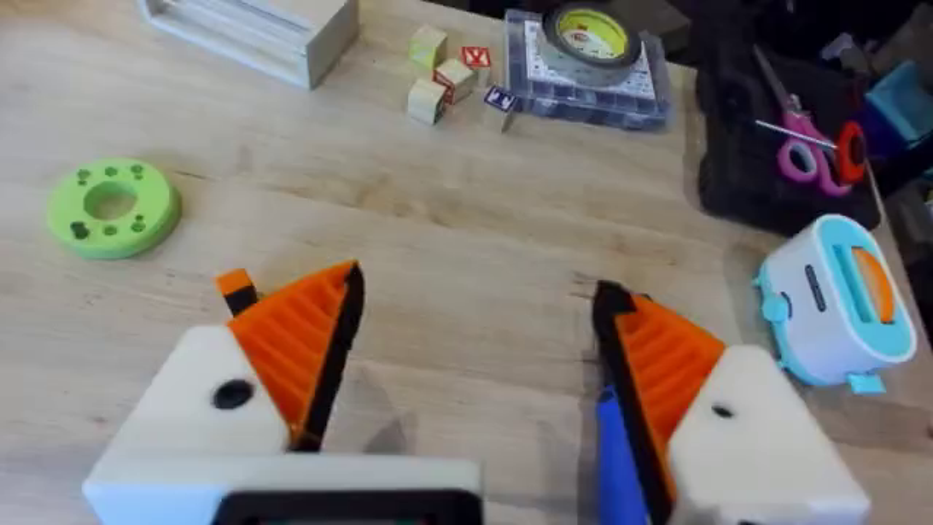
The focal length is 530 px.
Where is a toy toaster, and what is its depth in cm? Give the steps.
Location: (834, 311)
Endpoints: (801, 233), (867, 393)
Size in the image = sqrt((867 - 801)**2 + (393 - 233)**2) = 173 px
Physical size ~ 14.0 cm
Distance = focal length * physical size / size in the image = 530 * 14.0 / 173 = 42.9 cm
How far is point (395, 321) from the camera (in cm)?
44.1
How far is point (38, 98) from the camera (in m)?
0.478
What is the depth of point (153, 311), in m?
0.407
